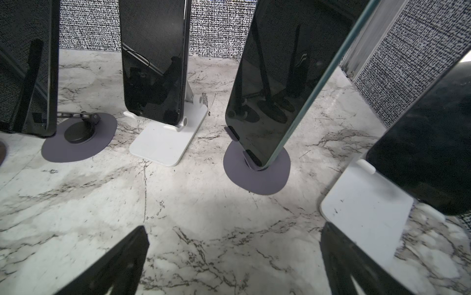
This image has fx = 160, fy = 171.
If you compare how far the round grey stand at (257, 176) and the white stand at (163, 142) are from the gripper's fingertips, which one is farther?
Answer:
The white stand
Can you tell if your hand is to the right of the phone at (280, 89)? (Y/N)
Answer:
N
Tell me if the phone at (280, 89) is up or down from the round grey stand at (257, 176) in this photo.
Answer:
Up
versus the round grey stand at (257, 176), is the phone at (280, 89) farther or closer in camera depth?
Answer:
Closer
